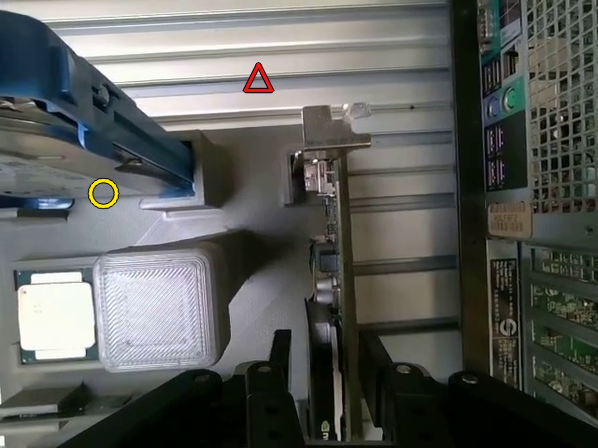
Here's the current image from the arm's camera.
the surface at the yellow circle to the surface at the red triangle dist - 0.114 metres
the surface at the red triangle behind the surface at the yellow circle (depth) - 0.031 metres
